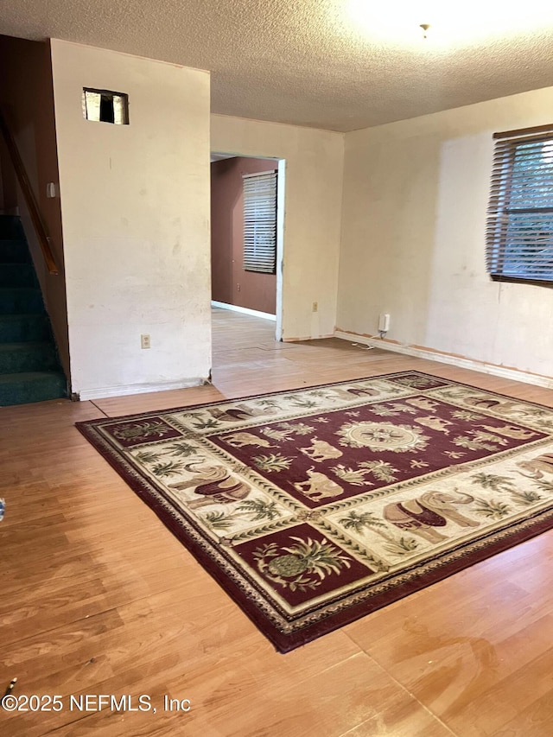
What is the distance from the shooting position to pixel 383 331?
20.1 ft

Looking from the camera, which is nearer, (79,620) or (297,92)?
(79,620)

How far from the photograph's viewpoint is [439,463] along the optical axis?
2.95 m

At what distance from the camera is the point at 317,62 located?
379 cm

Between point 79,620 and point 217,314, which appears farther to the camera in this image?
point 217,314

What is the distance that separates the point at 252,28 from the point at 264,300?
5.17 metres

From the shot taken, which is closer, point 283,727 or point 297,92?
point 283,727

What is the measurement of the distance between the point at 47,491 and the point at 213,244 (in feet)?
24.8

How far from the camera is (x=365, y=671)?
1.51m

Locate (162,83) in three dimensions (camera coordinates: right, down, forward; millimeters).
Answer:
(-826, -2073, 3896)

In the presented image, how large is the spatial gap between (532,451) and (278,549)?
6.03 feet

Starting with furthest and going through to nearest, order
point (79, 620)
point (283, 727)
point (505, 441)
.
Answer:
point (505, 441) > point (79, 620) > point (283, 727)

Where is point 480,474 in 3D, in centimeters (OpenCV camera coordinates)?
(107, 56, 281)

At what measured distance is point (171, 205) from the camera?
4.10 m

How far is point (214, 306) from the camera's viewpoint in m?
9.59

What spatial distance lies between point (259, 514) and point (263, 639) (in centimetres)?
76

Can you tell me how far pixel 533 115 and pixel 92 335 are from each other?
3.99 meters

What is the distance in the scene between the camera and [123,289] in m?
4.03

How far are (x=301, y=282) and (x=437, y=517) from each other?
4.44m

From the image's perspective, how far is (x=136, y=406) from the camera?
3.89 metres

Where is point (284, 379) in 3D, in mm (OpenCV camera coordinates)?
(72, 99, 4707)

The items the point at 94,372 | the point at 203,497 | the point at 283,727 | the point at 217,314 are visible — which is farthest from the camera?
the point at 217,314

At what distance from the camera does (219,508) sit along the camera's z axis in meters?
2.42
